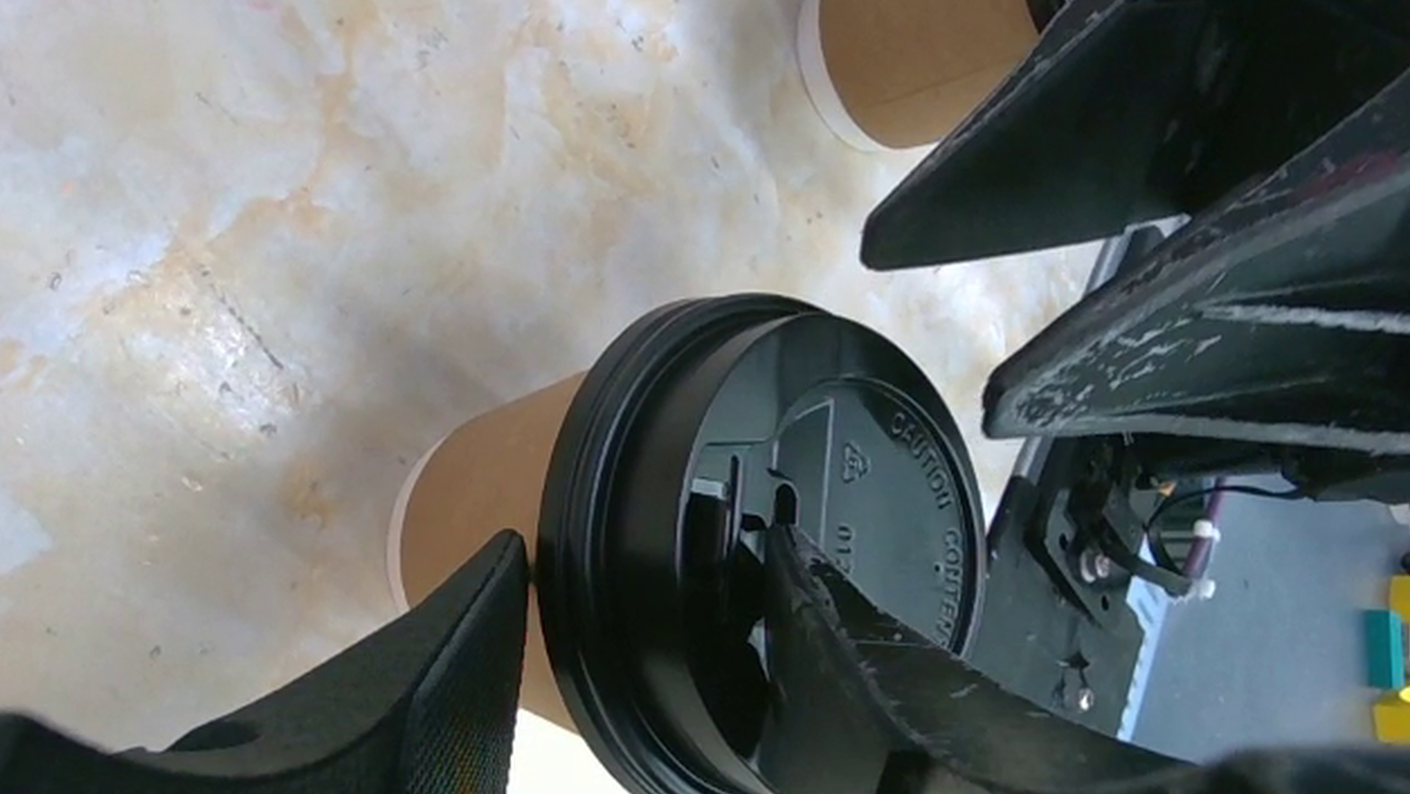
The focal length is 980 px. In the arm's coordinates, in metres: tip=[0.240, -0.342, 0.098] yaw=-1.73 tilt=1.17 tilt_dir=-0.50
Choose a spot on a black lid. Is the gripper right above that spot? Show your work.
Black lid: at (756, 419)
Going straight down, the gripper lands at: (643, 551)
Gap right in the image ≈ 0.008 m
Gap up in the image ≈ 0.020 m
Image right, in the arm's axes = (cos(yaw), sin(yaw)) = (cos(-1.73), sin(-1.73)) = (-0.159, -0.987)
Image up, in the arm's axes = (-sin(yaw), cos(yaw)) = (0.987, -0.159)
Move = gap right × image right + gap up × image up = 0.008 × (-0.159, -0.987) + 0.020 × (0.987, -0.159) = (0.018, -0.011) m
Target = tip + move = (0.240, -0.342) + (0.018, -0.011) = (0.258, -0.353) m
Distance to move = √(0.018² + (-0.011)²) = 0.021 m
Lined up (within 0.02 m)? 0.021 ≥ 0.02, so no
